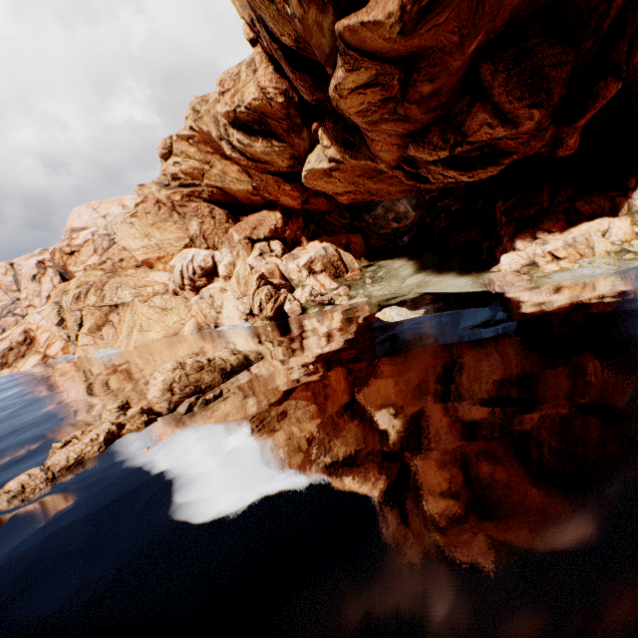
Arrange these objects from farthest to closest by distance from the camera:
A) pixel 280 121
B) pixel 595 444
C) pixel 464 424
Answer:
pixel 280 121 > pixel 464 424 > pixel 595 444

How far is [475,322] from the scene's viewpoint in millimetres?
21719

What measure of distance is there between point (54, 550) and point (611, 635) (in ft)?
48.0

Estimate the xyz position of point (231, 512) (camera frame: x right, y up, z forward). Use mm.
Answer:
(-2754, -6121, 10070)

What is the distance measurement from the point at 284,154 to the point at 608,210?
114 feet

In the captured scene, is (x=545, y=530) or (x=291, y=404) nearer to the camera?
(x=545, y=530)

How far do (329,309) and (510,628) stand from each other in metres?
35.8

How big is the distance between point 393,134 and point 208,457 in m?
29.2

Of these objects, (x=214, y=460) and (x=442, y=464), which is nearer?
(x=442, y=464)

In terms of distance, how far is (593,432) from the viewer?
9.47 meters

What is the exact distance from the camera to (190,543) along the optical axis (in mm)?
9281

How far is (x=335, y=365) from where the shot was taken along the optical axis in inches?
805

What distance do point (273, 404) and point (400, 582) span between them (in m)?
11.2

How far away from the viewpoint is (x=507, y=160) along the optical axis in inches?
1141

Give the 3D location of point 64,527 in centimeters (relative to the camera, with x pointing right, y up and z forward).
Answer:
(-917, -752, 1148)

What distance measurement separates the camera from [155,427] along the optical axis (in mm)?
18312

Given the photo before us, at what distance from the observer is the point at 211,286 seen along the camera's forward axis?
4959 cm

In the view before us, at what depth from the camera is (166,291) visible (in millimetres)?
60781

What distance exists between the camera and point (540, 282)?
27.0 m

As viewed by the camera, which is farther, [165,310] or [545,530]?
[165,310]

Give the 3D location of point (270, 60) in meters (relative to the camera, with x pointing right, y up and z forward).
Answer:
(-5.28, 28.23, 34.81)

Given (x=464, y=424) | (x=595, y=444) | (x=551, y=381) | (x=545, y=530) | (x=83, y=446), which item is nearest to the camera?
(x=545, y=530)

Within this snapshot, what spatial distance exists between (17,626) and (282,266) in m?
43.7
